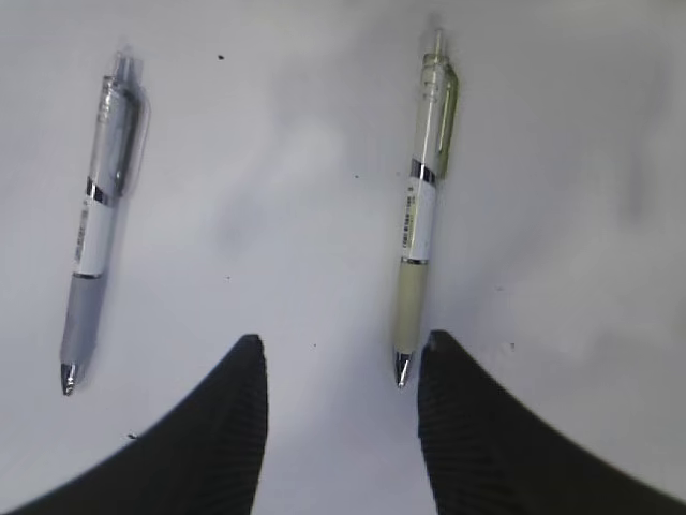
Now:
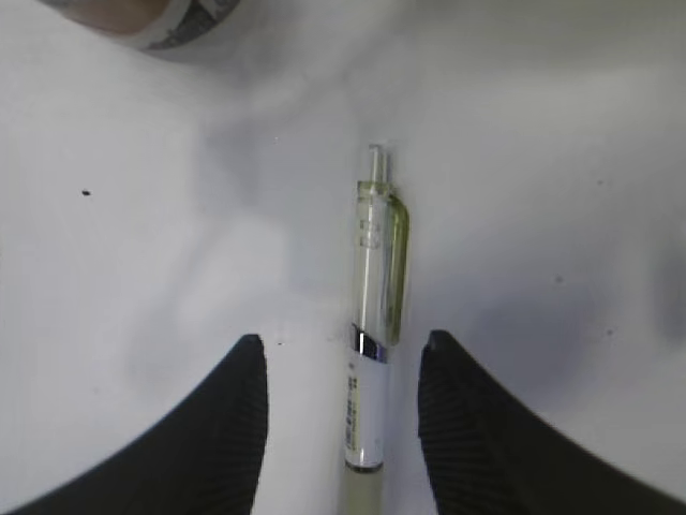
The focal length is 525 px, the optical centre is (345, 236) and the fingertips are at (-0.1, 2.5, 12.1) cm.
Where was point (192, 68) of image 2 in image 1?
out of view
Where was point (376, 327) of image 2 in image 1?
[431, 161]
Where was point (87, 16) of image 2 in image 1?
out of view
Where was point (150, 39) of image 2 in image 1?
out of view
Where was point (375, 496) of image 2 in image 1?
[421, 284]
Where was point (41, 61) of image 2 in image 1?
out of view
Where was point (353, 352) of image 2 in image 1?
[412, 178]
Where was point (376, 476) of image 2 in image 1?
[423, 268]
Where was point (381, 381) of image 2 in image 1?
[431, 201]
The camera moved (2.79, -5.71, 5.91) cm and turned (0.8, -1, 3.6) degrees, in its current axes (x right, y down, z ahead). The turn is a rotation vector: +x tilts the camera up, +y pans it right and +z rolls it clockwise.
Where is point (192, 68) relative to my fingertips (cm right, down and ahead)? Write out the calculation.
In image 1: out of view, so can't triangulate
Depth by eye ≈ 16.3 cm
Right of the camera = (x - centre x) * depth / focal length = (192 - 345) * 16.3 / 525 = -4.8 cm
Down from the camera = (y - centre y) * depth / focal length = (68 - 236) * 16.3 / 525 = -5.2 cm
From the fingertips = (right, down, depth) - fingertips = (-4.8, -5.2, 16.3) - (-0.1, 2.5, 12.1) = (-4.7, -7.7, 4.2) cm
Between the fingers? no
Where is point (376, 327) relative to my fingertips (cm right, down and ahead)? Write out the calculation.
In image 1: (431, 161)
Lens distortion: small
Without the rotation = (431, 161) rotated by (-0.8, 1, -3.6) degrees = (436, 163)
Disparity in y = 163 - 327 = -164 px
Pixels from centre = 163 - 236 = -73 px
Depth = (focal length * move down - pixels from centre * move ahead) / disparity = (525 * (-5.71) - (-73) * 5.91) / (-164) = (-2997.75 - (-431.43)) / (-164) = -2566.32 / (-164) = 15.6 cm
Right of the camera = (x - centre x) * depth / focal length = (376 - 345) * 15.6 / 525 = 0.9 cm
Down from the camera = (y - centre y) * depth / focal length = (327 - 236) * 15.6 / 525 = 2.7 cm
From the fingertips = (right, down, depth) - fingertips = (0.9, 2.7, 15.6) - (-0.1, 2.5, 12.1) = (1.0, 0.2, 3.5) cm
Between the fingers? no
